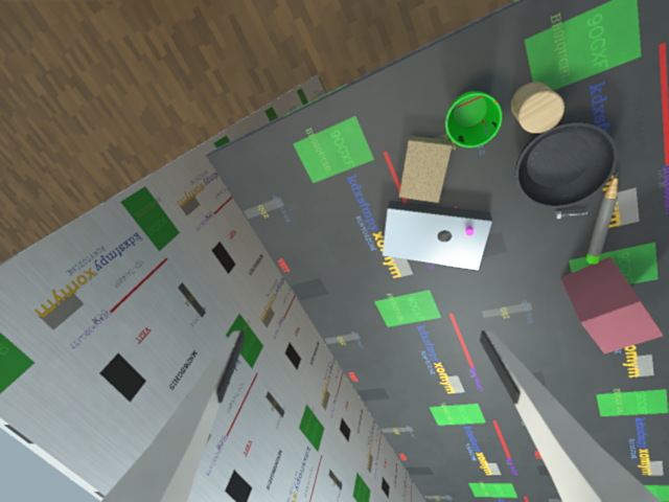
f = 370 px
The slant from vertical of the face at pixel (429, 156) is 90 deg.
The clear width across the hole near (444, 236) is 0.7 inches.
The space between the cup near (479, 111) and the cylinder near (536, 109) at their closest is 0.6 inches.
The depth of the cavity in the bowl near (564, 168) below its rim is 0.9 inches.
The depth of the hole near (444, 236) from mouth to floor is 0.9 inches.
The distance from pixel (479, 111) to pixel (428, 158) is 2.8 inches.
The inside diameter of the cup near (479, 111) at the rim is 1.9 inches.
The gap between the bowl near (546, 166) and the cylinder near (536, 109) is 0.3 inches.
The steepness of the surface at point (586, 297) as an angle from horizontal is 90 deg.
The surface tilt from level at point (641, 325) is 0 deg.
